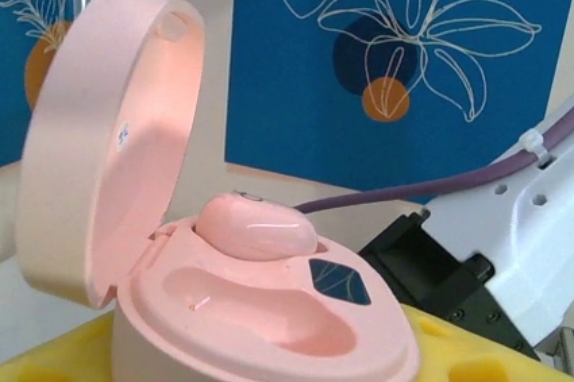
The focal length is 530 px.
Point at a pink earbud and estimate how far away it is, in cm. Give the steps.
Location: (247, 227)
Edges: (201, 214), (316, 248)
Apparent span = sqrt((316 - 201)^2 + (248 - 214)^2) = 120 px
Actual span ≈ 1.9 cm
Distance = focal length * actual span / apparent span = 530 * 1.9 / 120 = 8.4 cm
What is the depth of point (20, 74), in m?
0.74
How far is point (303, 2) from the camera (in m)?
0.71
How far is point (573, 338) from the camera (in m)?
0.66
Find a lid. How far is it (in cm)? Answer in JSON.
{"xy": [112, 119], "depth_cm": 5.9}
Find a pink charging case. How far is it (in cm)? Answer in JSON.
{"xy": [250, 362], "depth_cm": 5.3}
